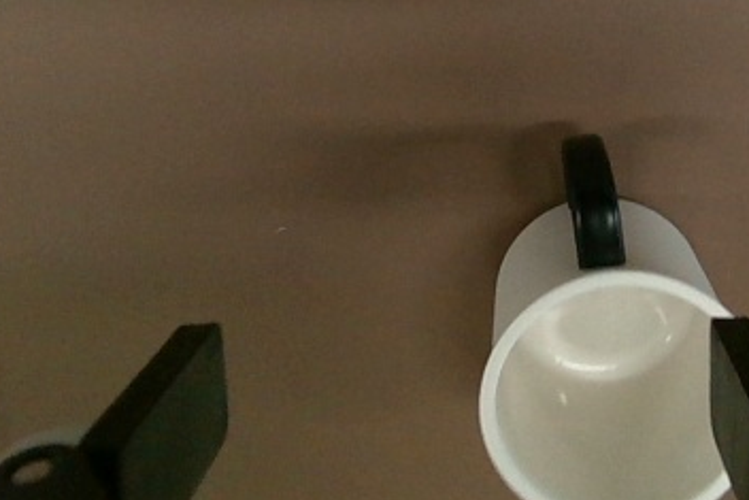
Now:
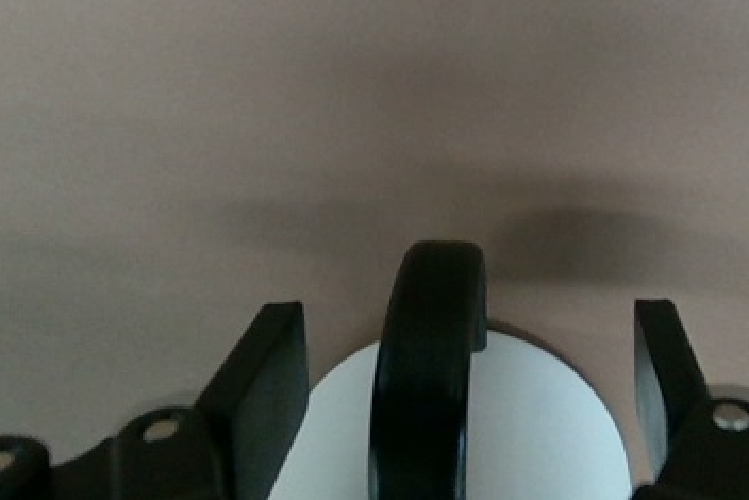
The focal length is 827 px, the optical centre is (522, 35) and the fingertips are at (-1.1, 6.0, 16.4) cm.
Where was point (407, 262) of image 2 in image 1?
[569, 146]
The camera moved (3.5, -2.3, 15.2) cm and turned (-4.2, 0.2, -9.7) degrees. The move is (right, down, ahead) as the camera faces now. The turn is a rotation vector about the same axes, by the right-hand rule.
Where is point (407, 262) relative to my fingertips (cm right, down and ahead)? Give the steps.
In image 1: (569, 146)
Lens distortion: small
Corrected for the turn = (569, 146) rotated by (4.2, -0.2, 9.7) degrees = (552, 91)
Parallax in y = 91 - 262 = -171 px
Pixels from centre = 91 - 35 = 56 px
Depth = (focal length * move down - pixels from centre * move ahead) / parallax = (827 * (-2.3) - 56 * 15.2) / (-171) = (-1902.1 - 851.2) / (-171) = -2753.3 / (-171) = 16.1 cm
Right of the camera = (x - centre x) * depth / focal length = (407 - 522) * 16.1 / 827 = -2.2 cm
Down from the camera = (y - centre y) * depth / focal length = (262 - 35) * 16.1 / 827 = 4.4 cm
Offset = (right, down, depth) - fingertips = (-2.2, 4.4, 16.1) - (-1.1, 6.0, 16.4) = (-1.1, -1.6, -0.3) cm
Between the fingers? maybe
